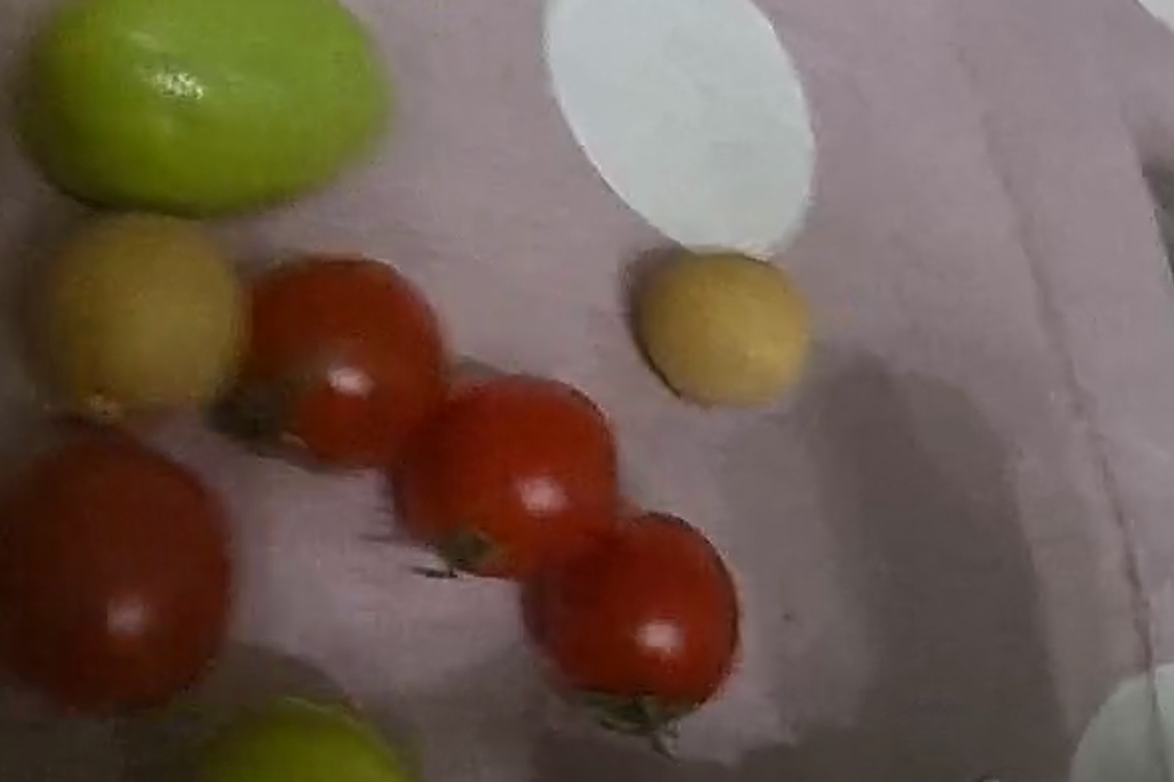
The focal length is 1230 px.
[request] Looking at the small tan fruit seen at (715, 321), how wide is it, in mm? Digits only.
[reply] 29
[request] Give me the depth of the green fruit seen at (195, 88). (Unit: mm) Digits only.
[reply] 133
[request] Estimate how far from the lens the small tan fruit seen at (715, 321) is. (Unit: mm) Digits only.
[reply] 191
[request] How far is the green fruit seen at (195, 88) to the small tan fruit seen at (715, 321), in mm? Digits only.
[reply] 92
